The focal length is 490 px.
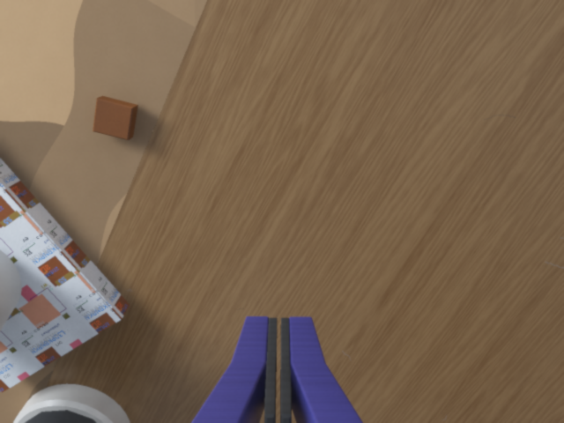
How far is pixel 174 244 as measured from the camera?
342 millimetres

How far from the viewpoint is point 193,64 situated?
30.0 cm

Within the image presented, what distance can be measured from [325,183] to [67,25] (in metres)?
0.184

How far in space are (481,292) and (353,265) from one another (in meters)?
0.094

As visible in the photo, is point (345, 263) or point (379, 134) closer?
point (379, 134)

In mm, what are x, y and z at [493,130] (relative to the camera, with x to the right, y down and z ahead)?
(134, -51, 311)

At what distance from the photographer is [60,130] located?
1.034 ft

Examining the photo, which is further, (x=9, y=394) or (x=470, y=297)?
(x=9, y=394)

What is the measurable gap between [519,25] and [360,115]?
0.104 meters

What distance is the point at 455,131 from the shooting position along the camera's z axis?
1.021 ft

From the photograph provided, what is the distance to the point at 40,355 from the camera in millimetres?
354

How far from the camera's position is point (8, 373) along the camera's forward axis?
0.360 m

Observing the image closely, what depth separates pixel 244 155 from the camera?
31.9cm

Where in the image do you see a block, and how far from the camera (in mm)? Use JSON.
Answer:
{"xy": [115, 117], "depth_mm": 300}

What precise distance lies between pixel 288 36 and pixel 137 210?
15.0 cm

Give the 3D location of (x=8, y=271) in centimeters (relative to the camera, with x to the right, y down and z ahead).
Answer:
(-17.7, 3.9, 31.9)

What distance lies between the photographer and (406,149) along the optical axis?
0.316 m

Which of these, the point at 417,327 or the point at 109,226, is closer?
the point at 109,226
